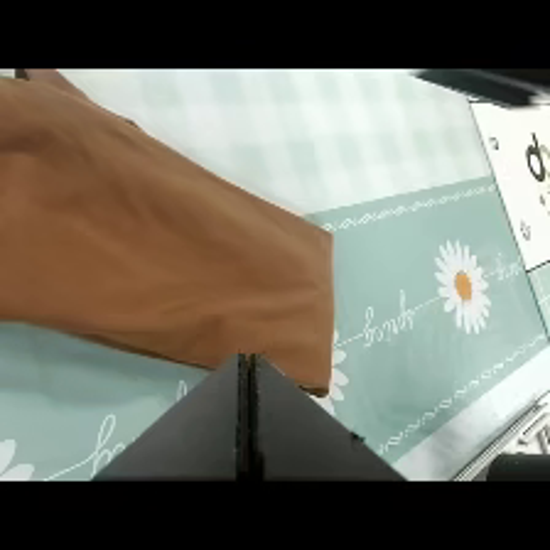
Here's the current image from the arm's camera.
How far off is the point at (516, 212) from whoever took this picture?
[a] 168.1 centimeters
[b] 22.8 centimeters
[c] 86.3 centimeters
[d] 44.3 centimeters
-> c
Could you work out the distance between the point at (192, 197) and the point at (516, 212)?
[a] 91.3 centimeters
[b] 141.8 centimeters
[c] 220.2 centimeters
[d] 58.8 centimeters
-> d
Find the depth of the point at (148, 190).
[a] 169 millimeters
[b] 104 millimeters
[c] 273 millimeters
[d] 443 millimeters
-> d
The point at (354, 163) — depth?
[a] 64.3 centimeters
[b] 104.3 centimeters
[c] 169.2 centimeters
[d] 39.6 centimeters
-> a
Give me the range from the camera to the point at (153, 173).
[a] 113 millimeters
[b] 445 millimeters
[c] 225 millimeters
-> b
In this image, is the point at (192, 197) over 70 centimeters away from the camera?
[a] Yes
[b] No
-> b
